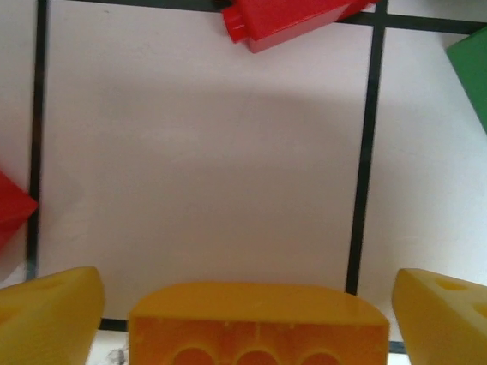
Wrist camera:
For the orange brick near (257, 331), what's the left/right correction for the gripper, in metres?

right: 0.002 m

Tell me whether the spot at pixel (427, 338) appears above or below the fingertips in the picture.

below

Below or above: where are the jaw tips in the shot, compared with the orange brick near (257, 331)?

above

